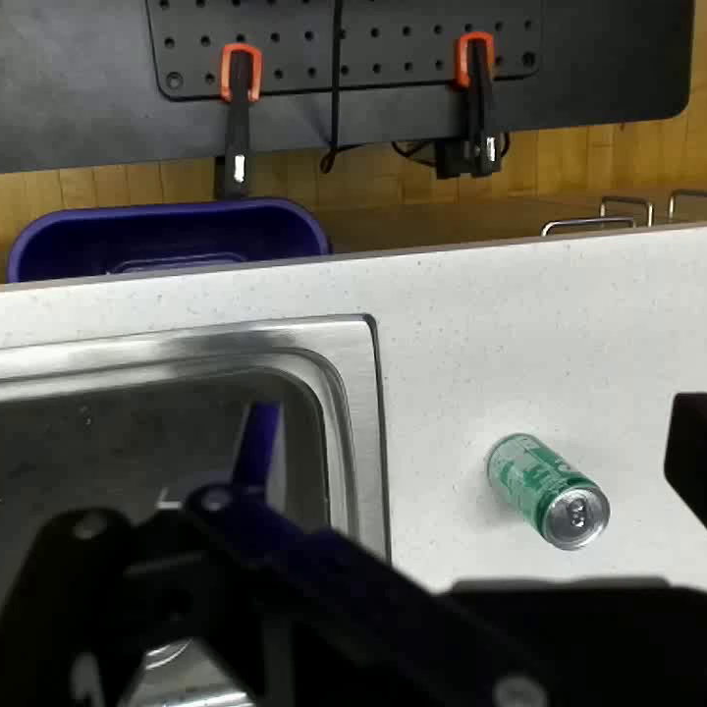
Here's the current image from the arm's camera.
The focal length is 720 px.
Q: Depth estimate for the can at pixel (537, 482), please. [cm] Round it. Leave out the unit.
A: 55
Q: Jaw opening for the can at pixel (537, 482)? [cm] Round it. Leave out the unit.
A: 5
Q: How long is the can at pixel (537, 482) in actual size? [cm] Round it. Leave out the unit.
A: 11
